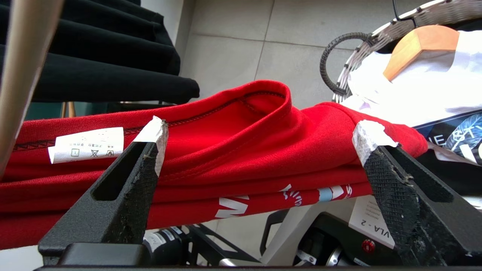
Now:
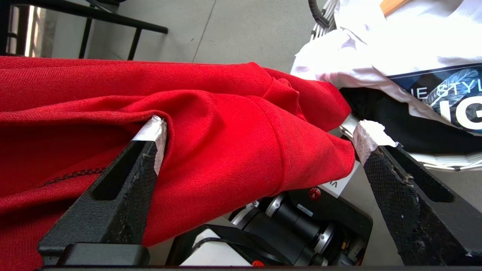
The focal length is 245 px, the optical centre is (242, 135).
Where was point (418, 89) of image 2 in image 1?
[435, 137]
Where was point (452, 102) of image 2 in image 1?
[472, 145]
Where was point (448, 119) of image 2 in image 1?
[473, 161]
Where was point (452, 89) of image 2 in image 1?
[467, 133]
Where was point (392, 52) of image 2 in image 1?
[403, 109]
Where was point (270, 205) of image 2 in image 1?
[328, 260]
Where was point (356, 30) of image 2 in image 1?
[368, 95]
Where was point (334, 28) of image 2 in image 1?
[351, 94]
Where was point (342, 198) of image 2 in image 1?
[398, 249]
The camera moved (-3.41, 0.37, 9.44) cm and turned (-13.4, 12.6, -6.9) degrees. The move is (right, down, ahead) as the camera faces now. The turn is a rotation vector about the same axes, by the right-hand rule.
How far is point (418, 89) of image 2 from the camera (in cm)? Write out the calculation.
Same point in image 1: (435, 137)
Lens distortion: small
With the camera's turn undone = (435, 137) rotated by (13.4, -12.6, 6.9) degrees = (363, 100)
Shift in x = 363 - 418 = -55 px
Pixels from centre = 363 - 242 = 121 px
Depth = (focal length * move right - pixels from centre * move ahead) / shift = (245 * (-3.41) - 121 * 9.44) / (-55) = (-835.45 - 1142.24) / (-55) = -1977.69 / (-55) = 36.0 cm
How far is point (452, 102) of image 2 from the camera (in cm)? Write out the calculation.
Same point in image 1: (472, 145)
Lens distortion: small
With the camera's turn undone = (472, 145) rotated by (13.4, -12.6, 6.9) degrees = (389, 111)
Shift in x = 389 - 452 = -63 px
Pixels from centre = 389 - 242 = 147 px
Depth = (focal length * move right - pixels from centre * move ahead) / shift = (245 * (-3.41) - 147 * 9.44) / (-63) = (-835.45 - 1387.68) / (-63) = -2223.13 / (-63) = 35.3 cm
